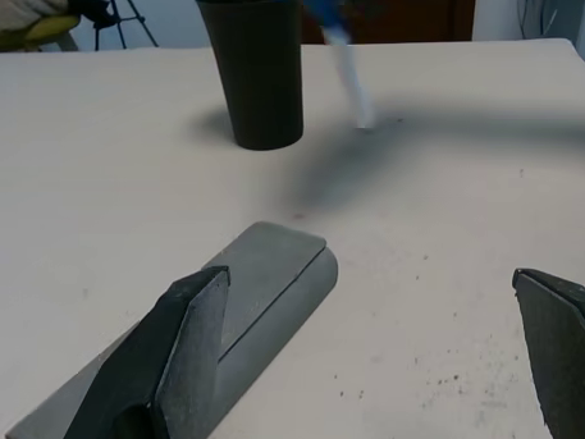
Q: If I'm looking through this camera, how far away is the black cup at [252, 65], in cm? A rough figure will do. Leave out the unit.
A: 37
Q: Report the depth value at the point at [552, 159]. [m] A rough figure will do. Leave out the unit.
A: 0.35
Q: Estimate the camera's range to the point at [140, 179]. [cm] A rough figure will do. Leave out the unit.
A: 40
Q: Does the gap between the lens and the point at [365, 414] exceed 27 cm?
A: No.
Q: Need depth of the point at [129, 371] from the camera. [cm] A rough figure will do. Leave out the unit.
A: 8
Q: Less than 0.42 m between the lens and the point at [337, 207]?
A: Yes.
